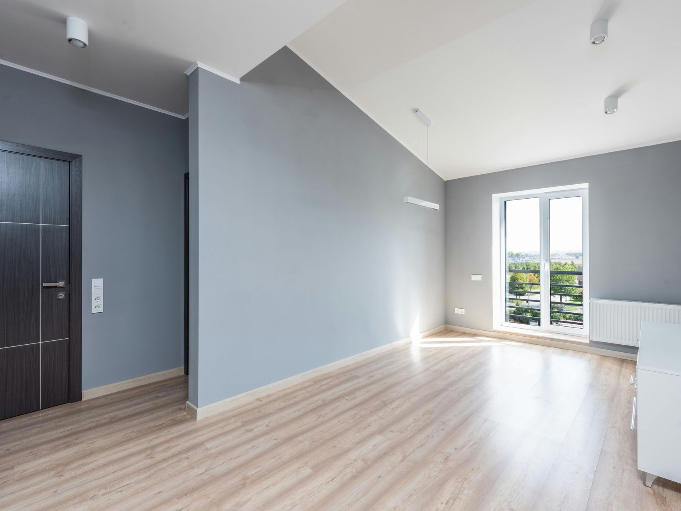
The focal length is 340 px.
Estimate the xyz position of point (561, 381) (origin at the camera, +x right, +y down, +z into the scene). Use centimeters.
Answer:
(248, 142, 380)

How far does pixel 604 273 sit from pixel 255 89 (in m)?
5.17

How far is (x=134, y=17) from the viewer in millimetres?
2330

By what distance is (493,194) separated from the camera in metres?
5.95

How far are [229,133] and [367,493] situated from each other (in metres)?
2.99

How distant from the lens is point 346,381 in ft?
12.6

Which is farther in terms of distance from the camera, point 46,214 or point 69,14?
point 46,214

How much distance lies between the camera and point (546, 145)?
190 inches

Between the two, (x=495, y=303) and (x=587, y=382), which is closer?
(x=587, y=382)

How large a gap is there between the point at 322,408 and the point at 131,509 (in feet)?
5.25

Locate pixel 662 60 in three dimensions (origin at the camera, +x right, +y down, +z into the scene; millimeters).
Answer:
(2879, -1747, 3013)

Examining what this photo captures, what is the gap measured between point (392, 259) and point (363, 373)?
181 centimetres

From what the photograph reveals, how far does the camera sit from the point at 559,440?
2575 millimetres

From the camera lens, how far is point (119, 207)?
3471 mm

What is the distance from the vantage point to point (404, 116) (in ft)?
15.4

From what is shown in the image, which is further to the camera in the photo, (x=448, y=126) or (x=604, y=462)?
(x=448, y=126)

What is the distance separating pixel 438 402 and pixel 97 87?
4445 millimetres

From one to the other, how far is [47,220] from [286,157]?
2.23 metres

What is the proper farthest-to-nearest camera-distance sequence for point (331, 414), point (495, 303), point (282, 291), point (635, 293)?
point (495, 303) → point (635, 293) → point (282, 291) → point (331, 414)

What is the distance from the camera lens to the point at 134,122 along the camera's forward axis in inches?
141

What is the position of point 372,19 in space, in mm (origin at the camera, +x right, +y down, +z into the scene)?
(293, -2163, 3125)

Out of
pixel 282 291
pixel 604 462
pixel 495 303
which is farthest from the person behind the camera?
pixel 495 303

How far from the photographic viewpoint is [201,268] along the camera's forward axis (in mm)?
2903
